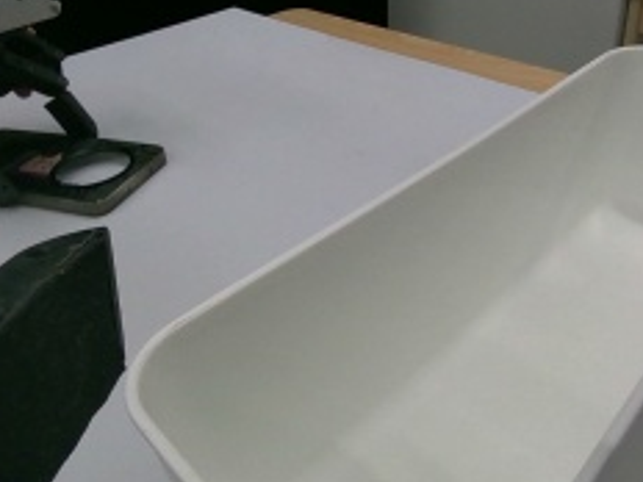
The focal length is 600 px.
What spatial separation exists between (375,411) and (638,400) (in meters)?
0.12

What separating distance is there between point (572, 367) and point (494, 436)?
0.159ft

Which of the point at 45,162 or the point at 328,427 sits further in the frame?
the point at 45,162

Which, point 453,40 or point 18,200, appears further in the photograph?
point 453,40

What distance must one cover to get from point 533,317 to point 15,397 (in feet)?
0.78

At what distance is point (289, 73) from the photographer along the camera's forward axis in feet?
1.82

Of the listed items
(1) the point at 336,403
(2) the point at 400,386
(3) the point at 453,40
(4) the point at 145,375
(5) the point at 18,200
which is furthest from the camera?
(3) the point at 453,40

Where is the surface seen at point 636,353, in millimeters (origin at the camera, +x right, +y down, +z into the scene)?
(131, 47, 246)

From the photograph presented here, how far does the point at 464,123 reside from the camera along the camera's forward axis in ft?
1.43

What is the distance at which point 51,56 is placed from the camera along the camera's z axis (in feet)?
1.46

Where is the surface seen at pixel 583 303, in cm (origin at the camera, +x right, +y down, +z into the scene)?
(12.1, 2.9, 27.2)

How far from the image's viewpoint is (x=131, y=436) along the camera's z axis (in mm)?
245

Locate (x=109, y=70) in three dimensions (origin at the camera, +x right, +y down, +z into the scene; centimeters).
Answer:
(-21.4, -17.4, 61.5)

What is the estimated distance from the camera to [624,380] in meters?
0.24

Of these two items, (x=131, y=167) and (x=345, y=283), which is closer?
(x=345, y=283)

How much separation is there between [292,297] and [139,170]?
0.26 meters

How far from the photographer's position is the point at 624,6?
1371 mm

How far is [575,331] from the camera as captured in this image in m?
0.26

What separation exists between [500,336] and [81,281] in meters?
0.21

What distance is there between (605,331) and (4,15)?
373 millimetres

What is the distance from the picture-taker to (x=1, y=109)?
0.55 m

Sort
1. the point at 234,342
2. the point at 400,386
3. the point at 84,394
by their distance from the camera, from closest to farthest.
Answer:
the point at 84,394, the point at 234,342, the point at 400,386

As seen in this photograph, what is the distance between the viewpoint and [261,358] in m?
0.18
